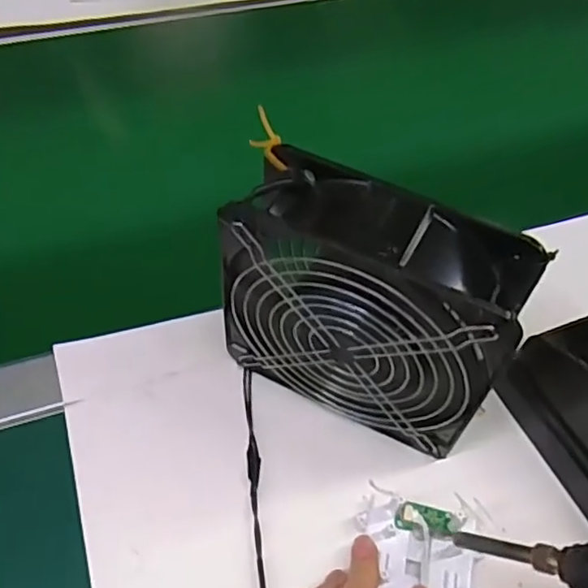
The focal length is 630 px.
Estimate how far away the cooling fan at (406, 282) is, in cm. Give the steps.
Edge pixels: (219, 218), (522, 337)
Real span ~ 18.1 cm
Apparent span = sqrt((522 - 219)**2 + (337 - 218)**2) = 326 px
Depth = focal length * real span / apparent span = 630 * 18.1 / 326 = 35.0 cm
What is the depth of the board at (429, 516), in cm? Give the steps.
Edge pixels: (395, 513), (457, 527)
Real span ~ 3.5 cm
Apparent span = sqrt((457 - 395)**2 + (527 - 513)**2) = 64 px
Depth = focal length * real span / apparent span = 630 * 3.5 / 64 = 34.5 cm
